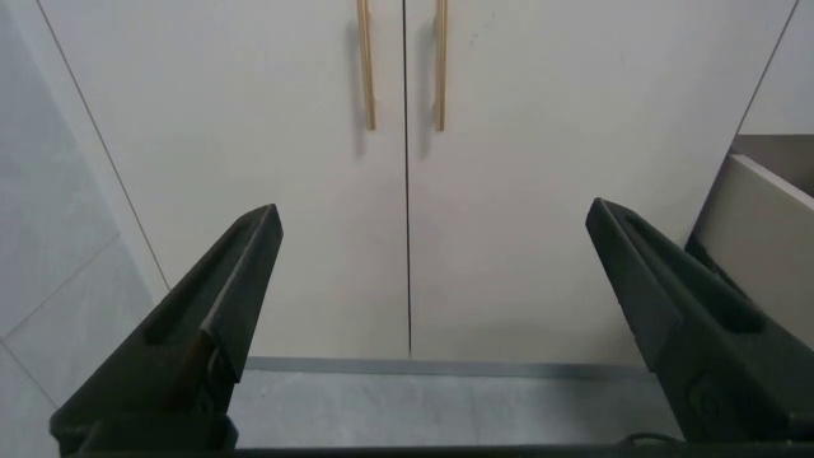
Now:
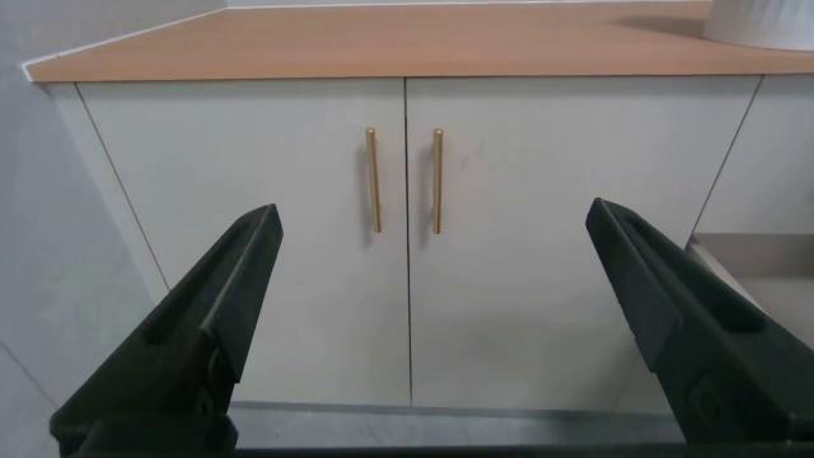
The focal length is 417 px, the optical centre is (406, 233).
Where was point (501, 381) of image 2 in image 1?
[510, 329]
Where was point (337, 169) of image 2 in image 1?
[325, 53]
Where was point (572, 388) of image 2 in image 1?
[589, 338]
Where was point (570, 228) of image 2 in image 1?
[592, 131]
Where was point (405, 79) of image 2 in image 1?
out of view
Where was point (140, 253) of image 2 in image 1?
[104, 168]
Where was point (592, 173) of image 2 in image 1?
[620, 57]
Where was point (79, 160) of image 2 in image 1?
[26, 44]
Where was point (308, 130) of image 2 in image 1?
[291, 0]
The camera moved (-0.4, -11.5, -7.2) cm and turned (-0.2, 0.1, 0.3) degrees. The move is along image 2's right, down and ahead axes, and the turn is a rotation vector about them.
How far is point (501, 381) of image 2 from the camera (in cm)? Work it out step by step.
In image 1: (510, 329)
Lens distortion: small
Corrected for the turn = (510, 329) rotated by (0.2, -0.1, -0.3) degrees = (510, 327)
Disparity in y = 327 - 381 = -54 px
Pixels from centre = 327 - 233 = 94 px
Depth = (focal length * move down - pixels from centre * move ahead) / disparity = (417 * (-11.5) - 94 * (-7.2)) / (-54) = (-4795.5 - (-676.8)) / (-54) = -4118.7 / (-54) = 76.3 cm
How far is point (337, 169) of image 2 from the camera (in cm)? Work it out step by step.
In image 1: (325, 53)
Lens distortion: small
Corrected for the turn = (325, 53) rotated by (0.2, -0.1, -0.3) degrees = (323, 52)
Disparity in y = 52 - 169 = -117 px
Pixels from centre = 52 - 233 = -181 px
Depth = (focal length * move down - pixels from centre * move ahead) / disparity = (417 * (-11.5) - (-181) * (-7.2)) / (-117) = (-4795.5 - 1303.2) / (-117) = -6098.7 / (-117) = 52.1 cm
